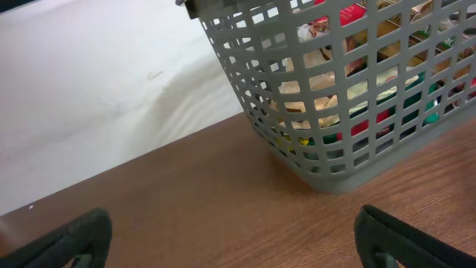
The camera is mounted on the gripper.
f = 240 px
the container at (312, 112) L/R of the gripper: right
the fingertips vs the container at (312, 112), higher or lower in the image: lower
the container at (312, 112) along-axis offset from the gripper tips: 14.7 centimetres
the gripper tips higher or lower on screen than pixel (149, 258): higher
